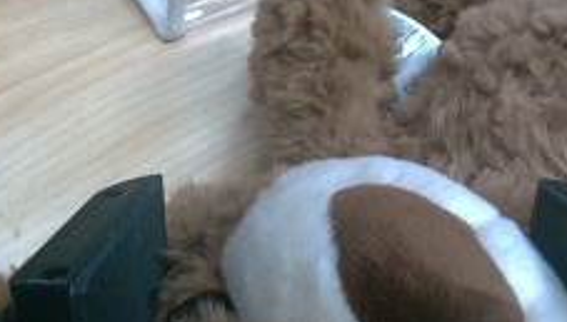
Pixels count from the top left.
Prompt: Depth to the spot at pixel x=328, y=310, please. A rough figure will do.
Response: About 86 millimeters.

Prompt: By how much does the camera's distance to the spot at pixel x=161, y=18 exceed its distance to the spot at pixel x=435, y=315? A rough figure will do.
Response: About 162 millimeters.

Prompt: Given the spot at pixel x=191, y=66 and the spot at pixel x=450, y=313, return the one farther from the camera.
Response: The spot at pixel x=191, y=66.

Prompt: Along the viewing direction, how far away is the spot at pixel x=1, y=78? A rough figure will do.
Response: About 211 millimeters.

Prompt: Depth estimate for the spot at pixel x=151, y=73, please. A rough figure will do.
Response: About 226 millimeters.

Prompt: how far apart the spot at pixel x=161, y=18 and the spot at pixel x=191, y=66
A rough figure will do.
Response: About 28 millimeters.

